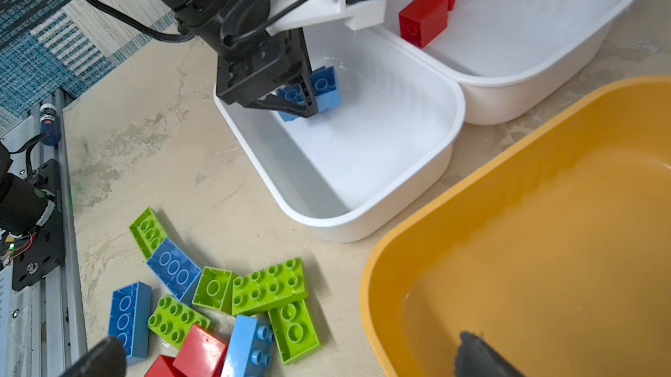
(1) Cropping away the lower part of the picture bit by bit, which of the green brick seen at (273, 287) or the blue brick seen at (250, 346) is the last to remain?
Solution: the green brick
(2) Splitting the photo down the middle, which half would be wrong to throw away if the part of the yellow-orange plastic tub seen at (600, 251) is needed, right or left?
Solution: right
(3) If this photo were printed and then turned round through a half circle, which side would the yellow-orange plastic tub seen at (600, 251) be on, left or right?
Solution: left
